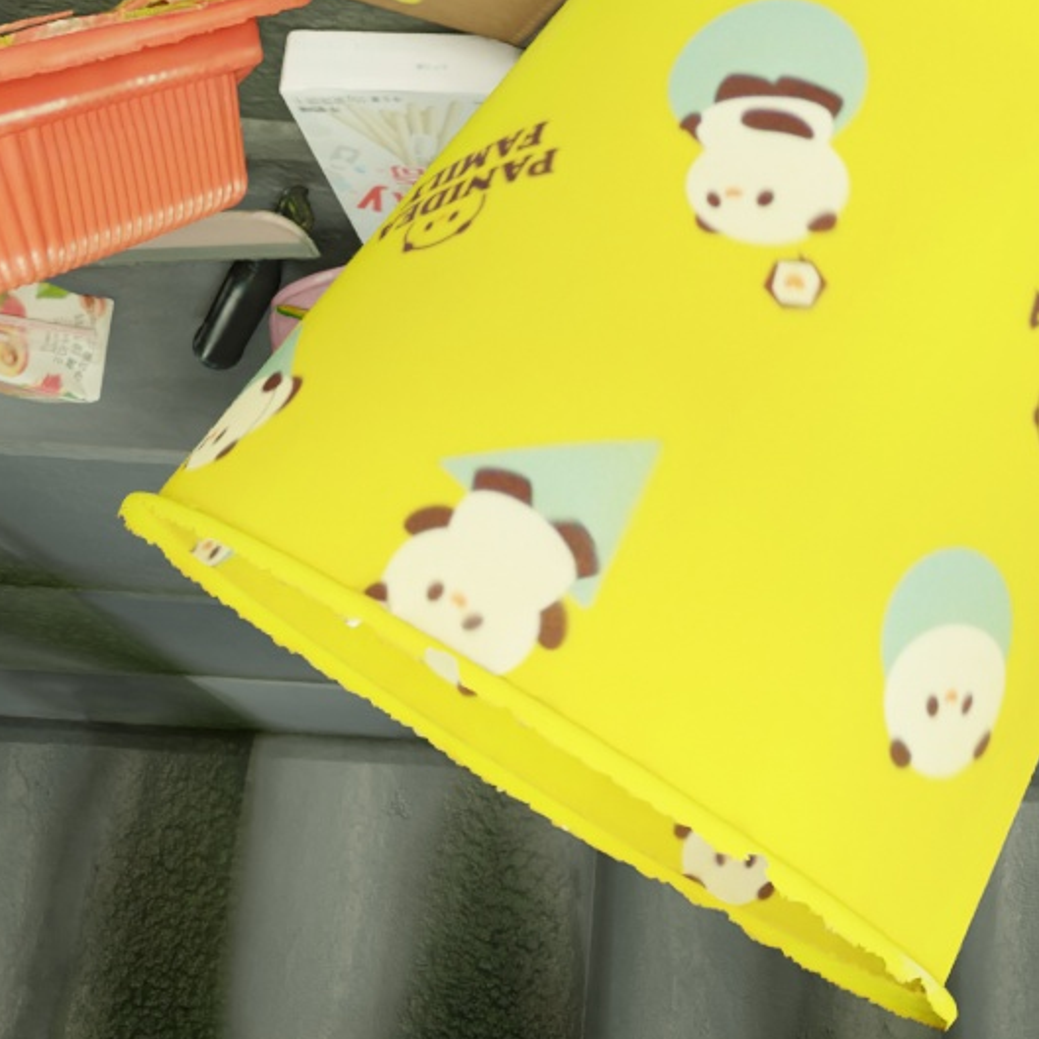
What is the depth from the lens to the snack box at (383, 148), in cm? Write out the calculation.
Edge pixels: (281, 63), (516, 62)
Actual span parallel to the image plane ≈ 9.1 cm
Span in pixels = √((516 - 281)² + (63 - 62)²) = 235 px
Focal length ≈ 1800 px
Depth = focal length × actual span / span in pixels = 1800 × 9.1 / 235 = 69.7 cm
